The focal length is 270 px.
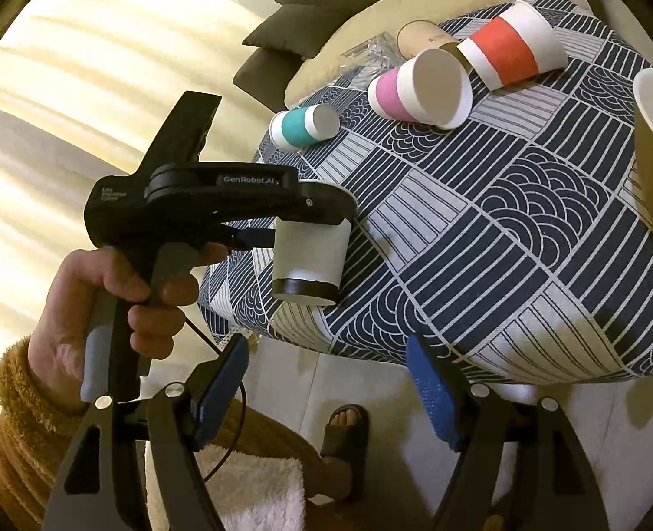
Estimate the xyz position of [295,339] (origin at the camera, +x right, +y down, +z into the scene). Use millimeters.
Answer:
(-33, 78, 273)

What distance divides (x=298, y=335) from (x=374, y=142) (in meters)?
0.226

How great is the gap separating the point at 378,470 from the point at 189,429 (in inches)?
25.88

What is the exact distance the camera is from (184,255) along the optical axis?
0.506 feet

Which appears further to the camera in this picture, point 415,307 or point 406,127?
point 406,127

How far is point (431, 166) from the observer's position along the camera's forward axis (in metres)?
0.203

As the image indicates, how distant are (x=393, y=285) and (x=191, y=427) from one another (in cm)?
15.5

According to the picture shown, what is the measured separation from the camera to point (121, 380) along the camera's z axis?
113 millimetres

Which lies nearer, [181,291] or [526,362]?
[526,362]

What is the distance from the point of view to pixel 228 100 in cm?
101.0

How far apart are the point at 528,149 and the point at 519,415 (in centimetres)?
17.4

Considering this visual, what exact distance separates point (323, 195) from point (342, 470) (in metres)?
0.610

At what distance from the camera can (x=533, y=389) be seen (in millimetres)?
345

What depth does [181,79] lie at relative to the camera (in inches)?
33.22

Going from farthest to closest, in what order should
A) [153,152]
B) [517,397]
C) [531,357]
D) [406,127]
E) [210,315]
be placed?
1. [210,315]
2. [517,397]
3. [406,127]
4. [153,152]
5. [531,357]

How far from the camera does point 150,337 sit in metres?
0.128

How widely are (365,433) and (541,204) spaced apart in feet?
2.070

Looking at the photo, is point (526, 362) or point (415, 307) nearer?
point (526, 362)

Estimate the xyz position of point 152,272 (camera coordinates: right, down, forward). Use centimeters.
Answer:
(-10.6, 0.4, 13.7)

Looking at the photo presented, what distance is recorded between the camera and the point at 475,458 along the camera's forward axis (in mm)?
45

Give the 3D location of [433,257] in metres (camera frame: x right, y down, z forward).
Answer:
(0.072, -0.006, 0.170)

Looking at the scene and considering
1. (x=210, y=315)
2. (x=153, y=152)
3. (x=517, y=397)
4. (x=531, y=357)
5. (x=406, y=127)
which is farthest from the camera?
(x=210, y=315)

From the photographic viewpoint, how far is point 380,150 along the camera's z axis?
0.264 meters
